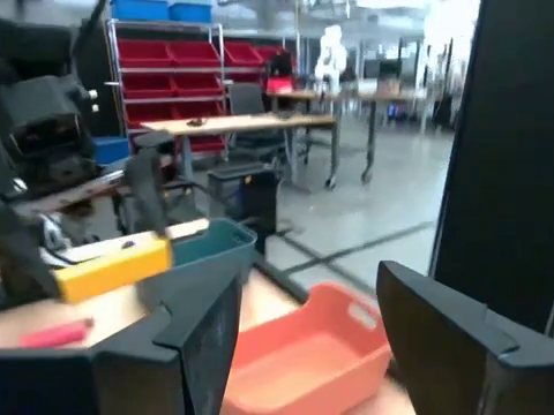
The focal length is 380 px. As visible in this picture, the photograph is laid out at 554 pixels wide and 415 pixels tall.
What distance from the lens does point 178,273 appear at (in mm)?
546

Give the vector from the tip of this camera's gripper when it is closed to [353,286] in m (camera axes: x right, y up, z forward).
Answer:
(0.437, -0.443, 2.064)

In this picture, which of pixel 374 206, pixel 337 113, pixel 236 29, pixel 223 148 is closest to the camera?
pixel 374 206

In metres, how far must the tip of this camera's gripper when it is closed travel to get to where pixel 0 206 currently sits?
0.247

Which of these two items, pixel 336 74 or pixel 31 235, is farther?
pixel 336 74

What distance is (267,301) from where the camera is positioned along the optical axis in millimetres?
594

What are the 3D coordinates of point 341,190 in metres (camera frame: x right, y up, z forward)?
(0.674, 0.175, 3.927)

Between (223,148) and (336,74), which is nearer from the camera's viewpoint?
(336,74)

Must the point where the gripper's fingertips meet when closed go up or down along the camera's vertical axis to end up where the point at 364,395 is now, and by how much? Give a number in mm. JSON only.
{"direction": "down", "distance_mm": 183}

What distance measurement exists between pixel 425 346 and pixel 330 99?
3.819 meters

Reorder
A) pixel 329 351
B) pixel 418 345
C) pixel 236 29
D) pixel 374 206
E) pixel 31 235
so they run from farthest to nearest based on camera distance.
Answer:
pixel 236 29 → pixel 374 206 → pixel 329 351 → pixel 31 235 → pixel 418 345

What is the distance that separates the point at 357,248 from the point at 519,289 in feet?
4.692

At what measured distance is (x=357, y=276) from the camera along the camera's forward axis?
2.290 m

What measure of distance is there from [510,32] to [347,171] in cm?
342.4

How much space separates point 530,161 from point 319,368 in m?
1.071

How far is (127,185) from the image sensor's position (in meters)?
0.318

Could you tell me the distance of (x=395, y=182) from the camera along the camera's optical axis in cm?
417.1

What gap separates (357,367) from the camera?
1.174 feet

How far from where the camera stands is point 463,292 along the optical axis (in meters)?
1.458

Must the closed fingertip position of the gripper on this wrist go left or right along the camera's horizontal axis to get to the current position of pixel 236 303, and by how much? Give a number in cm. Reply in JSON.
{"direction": "left", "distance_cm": 2.1}

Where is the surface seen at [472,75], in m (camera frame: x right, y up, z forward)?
(0.694, 0.468, 1.314)

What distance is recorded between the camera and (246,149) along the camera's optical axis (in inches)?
166.20

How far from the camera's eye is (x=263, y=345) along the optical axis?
0.463m

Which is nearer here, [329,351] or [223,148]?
[329,351]

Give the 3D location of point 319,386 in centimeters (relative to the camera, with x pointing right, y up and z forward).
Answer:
(3.8, -16.1, 33.3)

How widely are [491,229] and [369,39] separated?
475.7 cm

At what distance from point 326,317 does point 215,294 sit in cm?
44.3
